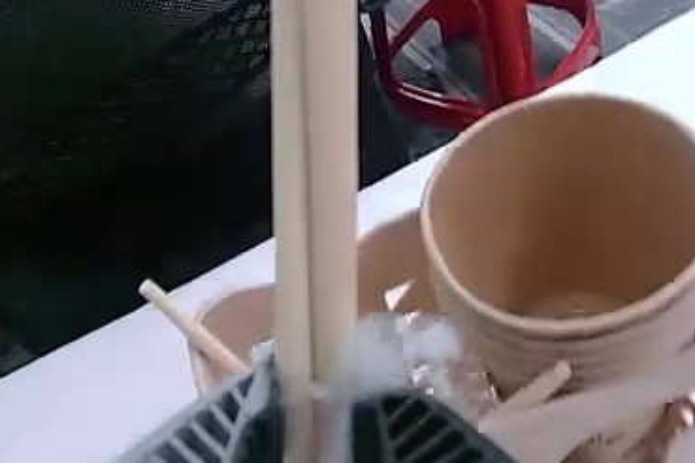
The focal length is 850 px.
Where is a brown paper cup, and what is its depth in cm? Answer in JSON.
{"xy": [575, 211], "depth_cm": 26.3}
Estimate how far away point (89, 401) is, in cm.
40.3
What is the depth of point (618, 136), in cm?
23.9
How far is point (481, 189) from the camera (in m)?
0.25
